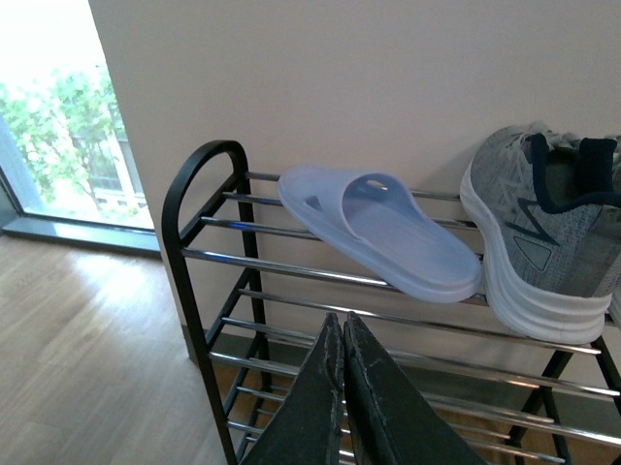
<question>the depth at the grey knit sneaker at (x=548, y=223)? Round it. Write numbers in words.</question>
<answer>Ten inches.</answer>
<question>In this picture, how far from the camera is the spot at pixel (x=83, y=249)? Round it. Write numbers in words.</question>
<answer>Fifty-three inches.</answer>
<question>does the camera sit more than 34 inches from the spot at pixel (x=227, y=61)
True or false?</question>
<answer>False.</answer>
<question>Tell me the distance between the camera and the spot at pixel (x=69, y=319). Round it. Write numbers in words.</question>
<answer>Forty-two inches.</answer>
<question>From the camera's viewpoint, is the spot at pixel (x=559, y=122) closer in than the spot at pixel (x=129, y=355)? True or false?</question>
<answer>True.</answer>
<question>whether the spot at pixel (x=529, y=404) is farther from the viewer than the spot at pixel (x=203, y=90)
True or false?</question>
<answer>True.</answer>
